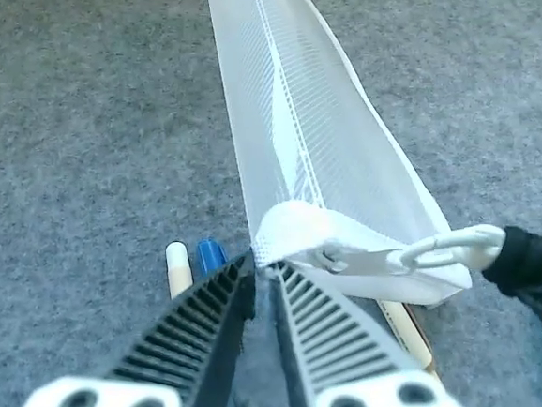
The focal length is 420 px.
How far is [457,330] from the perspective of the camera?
0.712ft

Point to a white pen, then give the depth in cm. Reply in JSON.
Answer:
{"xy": [178, 267], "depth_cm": 22.5}

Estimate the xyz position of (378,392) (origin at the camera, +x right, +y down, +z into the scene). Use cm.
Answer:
(1.9, 3.3, 7.5)

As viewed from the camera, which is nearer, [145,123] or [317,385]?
[317,385]

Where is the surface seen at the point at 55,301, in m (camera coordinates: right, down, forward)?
(-0.112, 0.051, 0.221)

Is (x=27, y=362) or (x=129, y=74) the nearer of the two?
(x=27, y=362)

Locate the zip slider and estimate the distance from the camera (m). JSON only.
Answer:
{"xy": [330, 256], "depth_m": 0.124}

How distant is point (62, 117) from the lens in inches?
11.09

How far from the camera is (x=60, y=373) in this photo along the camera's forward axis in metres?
0.204

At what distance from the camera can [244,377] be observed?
0.204m

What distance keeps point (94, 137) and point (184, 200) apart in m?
0.077

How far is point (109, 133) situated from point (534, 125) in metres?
0.284

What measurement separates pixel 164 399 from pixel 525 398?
0.199 metres

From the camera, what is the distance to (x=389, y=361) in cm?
8.3

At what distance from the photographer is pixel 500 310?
0.222 m

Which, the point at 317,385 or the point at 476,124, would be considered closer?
the point at 317,385

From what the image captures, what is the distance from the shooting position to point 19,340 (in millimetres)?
211

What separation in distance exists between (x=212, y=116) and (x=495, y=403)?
0.745 ft

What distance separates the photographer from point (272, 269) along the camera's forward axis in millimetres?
124
